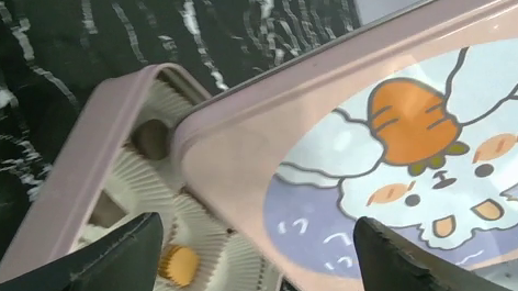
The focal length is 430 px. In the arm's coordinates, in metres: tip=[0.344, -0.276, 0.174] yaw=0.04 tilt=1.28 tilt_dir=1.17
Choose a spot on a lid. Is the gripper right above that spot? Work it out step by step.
Lid: at (453, 123)
Going straight down, the gripper lands at: (79, 231)
Gap right in the picture ≈ 0.045 m
Gap up in the picture ≈ 0.038 m
Picture right, in the arm's axes = (cos(yaw), sin(yaw)) = (cos(0.04), sin(0.04)) = (0.999, 0.040)
Picture up, in the arm's axes = (-sin(yaw), cos(yaw)) = (-0.040, 0.999)
Move = gap right × picture right + gap up × picture up = 0.045 × (0.999, 0.040) + 0.038 × (-0.040, 0.999) = (0.043, 0.040) m
Goal = tip + move = (0.344, -0.276) + (0.043, 0.040) = (0.387, -0.236) m
Length of the move = √(0.043² + 0.040²) = 0.059 m
Lined up (within 0.02 m)? 0.059 ≥ 0.02, so no
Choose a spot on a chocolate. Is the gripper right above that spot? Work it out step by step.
Chocolate: at (148, 138)
Going straight down, the gripper lands at: (79, 231)
Gap right in the picture ≈ 0.057 m
Gap up in the picture ≈ 0.063 m
Picture right, in the arm's axes = (cos(yaw), sin(yaw)) = (cos(0.04), sin(0.04)) = (0.999, 0.040)
Picture up, in the arm's axes = (-sin(yaw), cos(yaw)) = (-0.040, 0.999)
Move = gap right × picture right + gap up × picture up = 0.057 × (0.999, 0.040) + 0.063 × (-0.040, 0.999) = (0.054, 0.065) m
Goal = tip + move = (0.344, -0.276) + (0.054, 0.065) = (0.398, -0.211) m
Length of the move = √(0.054² + 0.065²) = 0.085 m
Lined up (within 0.02 m)? 0.085 ≥ 0.02, so no
